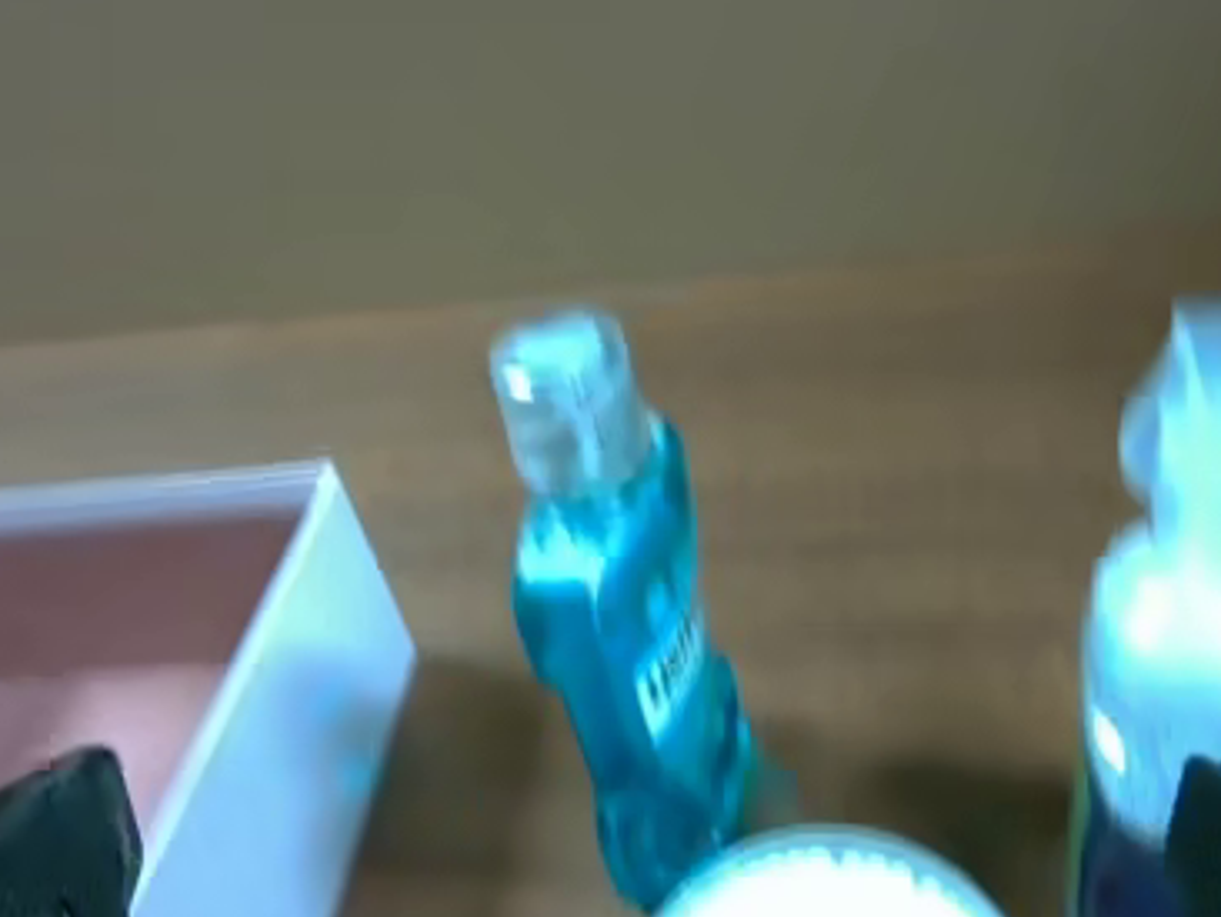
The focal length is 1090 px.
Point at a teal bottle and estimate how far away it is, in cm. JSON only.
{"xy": [635, 671], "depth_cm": 25.9}
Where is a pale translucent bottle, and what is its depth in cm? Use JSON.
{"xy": [1199, 631], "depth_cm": 19.8}
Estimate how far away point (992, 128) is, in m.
0.56
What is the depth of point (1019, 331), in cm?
52.2
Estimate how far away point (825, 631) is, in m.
0.39
